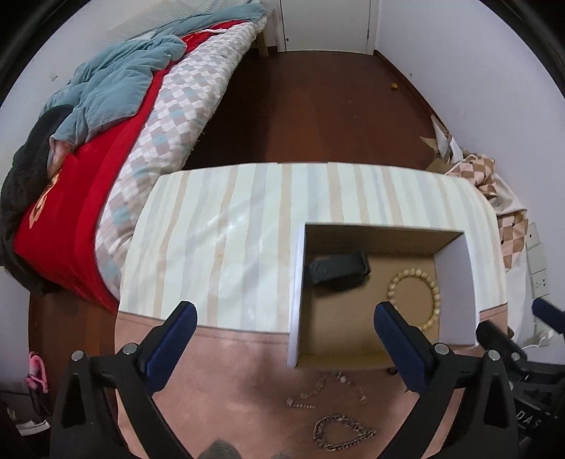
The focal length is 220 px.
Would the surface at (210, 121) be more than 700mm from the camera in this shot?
Yes.
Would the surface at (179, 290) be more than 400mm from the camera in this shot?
No.
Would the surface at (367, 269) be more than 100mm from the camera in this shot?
Yes.
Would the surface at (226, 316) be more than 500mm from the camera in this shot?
No.
